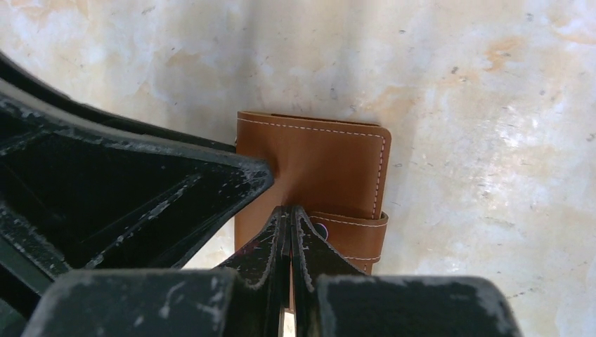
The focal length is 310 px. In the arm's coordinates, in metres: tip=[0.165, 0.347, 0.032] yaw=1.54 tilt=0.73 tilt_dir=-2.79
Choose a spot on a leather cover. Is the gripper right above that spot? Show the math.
Leather cover: pixel (325, 154)
Going straight down, the gripper lands at: (302, 201)
Offset right in the picture ≈ 0.017 m
Offset up in the picture ≈ 0.030 m
Picture right, in the arm's axes = (cos(yaw), sin(yaw)) = (cos(1.54), sin(1.54)) = (0.031, 1.000)
Picture up, in the arm's axes = (-sin(yaw), cos(yaw)) = (-1.000, 0.031)
Move = offset right × picture right + offset up × picture up = 0.017 × (0.031, 1.000) + 0.030 × (-1.000, 0.031) = (-0.029, 0.018) m
New position = tip + move = (0.165, 0.347) + (-0.029, 0.018) = (0.136, 0.365) m
Distance to move = √((-0.029)² + 0.018²) = 0.034 m
Lined up (within 0.02 m)? 0.034 ≥ 0.02, so no
